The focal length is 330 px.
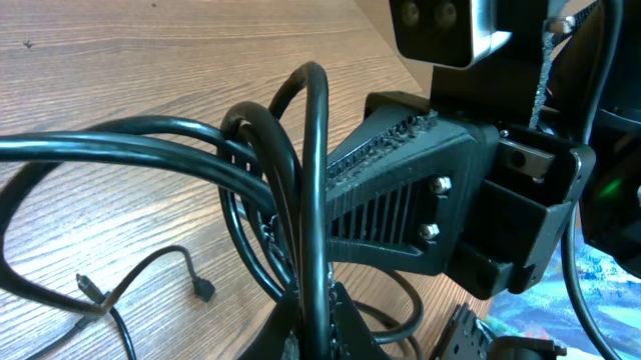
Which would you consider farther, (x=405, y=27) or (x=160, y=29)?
(x=160, y=29)

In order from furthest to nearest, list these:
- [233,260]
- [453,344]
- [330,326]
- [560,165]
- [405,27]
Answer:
[453,344] > [233,260] > [405,27] > [560,165] > [330,326]

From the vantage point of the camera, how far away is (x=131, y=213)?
0.33m

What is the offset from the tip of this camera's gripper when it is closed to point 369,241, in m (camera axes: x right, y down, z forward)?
(0.020, -0.010, 0.031)

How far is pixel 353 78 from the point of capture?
0.69 meters

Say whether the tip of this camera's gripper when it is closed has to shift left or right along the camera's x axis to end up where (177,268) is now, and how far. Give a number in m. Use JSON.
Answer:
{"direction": "left", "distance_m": 0.147}

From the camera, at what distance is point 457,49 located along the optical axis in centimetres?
12.3

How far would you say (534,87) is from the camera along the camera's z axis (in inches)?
4.89

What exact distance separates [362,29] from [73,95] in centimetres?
66.5

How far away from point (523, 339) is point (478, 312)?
24.0 cm

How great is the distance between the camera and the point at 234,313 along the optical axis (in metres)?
0.34

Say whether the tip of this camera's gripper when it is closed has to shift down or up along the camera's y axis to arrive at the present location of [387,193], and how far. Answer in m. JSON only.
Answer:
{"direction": "up", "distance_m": 0.029}

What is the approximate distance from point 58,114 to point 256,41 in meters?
0.34

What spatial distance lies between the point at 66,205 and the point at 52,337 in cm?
11.6

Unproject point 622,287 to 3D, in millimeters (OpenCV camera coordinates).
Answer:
(700, 249, 750)

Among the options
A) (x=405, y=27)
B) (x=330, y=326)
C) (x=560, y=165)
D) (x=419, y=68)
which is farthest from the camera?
(x=419, y=68)

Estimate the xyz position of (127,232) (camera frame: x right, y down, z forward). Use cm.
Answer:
(-19.4, 5.2, 32.4)

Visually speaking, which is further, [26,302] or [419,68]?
[419,68]

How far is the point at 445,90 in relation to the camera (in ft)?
0.52

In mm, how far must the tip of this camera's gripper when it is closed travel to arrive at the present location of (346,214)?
33

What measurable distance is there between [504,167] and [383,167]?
0.05 meters

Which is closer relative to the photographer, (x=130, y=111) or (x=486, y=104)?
(x=486, y=104)

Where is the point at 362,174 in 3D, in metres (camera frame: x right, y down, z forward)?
(0.014, -0.002, 0.115)

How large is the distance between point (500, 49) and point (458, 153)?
4.8 centimetres

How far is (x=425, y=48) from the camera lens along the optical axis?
134 millimetres

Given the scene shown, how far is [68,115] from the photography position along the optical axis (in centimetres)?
34.3

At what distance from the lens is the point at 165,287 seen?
1.052 ft
